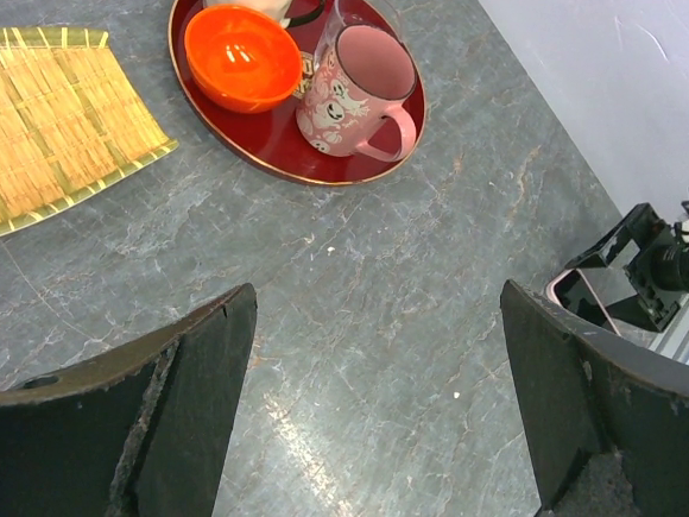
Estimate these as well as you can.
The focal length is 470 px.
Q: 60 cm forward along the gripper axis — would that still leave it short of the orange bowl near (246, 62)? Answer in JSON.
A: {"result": false}
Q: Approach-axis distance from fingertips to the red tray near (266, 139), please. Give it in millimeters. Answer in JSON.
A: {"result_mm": 303}
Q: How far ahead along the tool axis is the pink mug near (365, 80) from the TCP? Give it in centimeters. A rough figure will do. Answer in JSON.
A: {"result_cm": 30}
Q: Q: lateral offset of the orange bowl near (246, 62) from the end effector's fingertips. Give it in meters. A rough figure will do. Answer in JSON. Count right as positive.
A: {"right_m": -0.14}
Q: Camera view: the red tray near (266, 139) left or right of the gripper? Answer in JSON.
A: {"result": "left"}
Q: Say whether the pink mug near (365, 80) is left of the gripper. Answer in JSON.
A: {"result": true}
